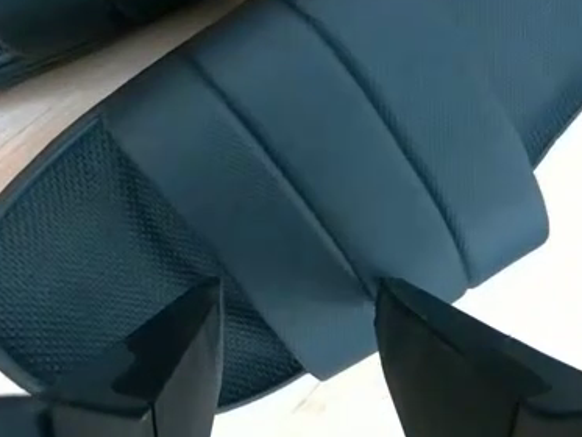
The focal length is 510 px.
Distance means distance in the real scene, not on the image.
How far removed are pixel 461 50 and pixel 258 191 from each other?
56 millimetres

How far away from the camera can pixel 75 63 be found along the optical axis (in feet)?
0.446

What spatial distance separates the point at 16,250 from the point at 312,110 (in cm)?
7.5

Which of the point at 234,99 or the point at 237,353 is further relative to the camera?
the point at 237,353

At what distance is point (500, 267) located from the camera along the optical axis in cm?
13.1

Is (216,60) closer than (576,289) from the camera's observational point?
Yes

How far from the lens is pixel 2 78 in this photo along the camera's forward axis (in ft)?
0.378

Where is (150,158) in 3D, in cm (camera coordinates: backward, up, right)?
(-10.5, 1.3, -3.0)

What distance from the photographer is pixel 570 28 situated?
0.153 metres

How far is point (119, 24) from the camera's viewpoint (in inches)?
4.32

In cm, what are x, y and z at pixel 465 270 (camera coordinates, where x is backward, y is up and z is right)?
(-12.5, -1.3, 4.2)

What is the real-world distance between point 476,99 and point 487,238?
1.27 inches

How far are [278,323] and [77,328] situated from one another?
0.158ft

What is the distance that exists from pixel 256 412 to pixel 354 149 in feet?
0.353

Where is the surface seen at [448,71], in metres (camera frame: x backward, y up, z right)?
(-0.115, 0.033, 0.035)

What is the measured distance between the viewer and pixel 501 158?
0.392ft

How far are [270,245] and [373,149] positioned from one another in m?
0.031

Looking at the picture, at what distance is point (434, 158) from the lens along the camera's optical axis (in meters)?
0.114

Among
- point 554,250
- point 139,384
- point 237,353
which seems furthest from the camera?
point 554,250

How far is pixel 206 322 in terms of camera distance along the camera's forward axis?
83mm

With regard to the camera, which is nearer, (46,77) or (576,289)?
(46,77)

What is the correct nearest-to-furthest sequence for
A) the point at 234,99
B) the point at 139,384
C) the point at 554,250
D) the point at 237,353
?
the point at 139,384, the point at 234,99, the point at 237,353, the point at 554,250

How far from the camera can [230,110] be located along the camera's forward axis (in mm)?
105
